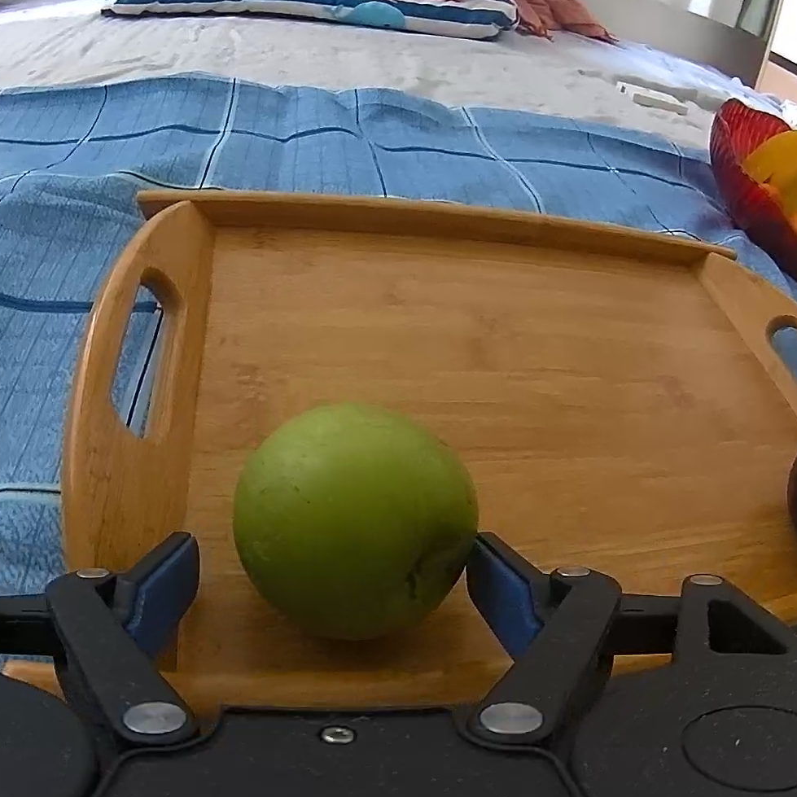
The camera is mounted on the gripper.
1. Which way must the wooden tray at (x=503, y=339) move to reach the green apple at (x=354, y=522), left or right?
Left.
2. Which vertical direction in the image is the wooden tray at (x=503, y=339) from the green apple at (x=354, y=522)? Answer up or down.
Up.
3. Would a 1 in gap between the fingers be wide enough for the green apple at (x=354, y=522)? Reply YES or NO.
NO.
4. With the camera as the reference point, is the wooden tray at (x=503, y=339) closer or farther than the green apple at (x=354, y=522)?
Farther.
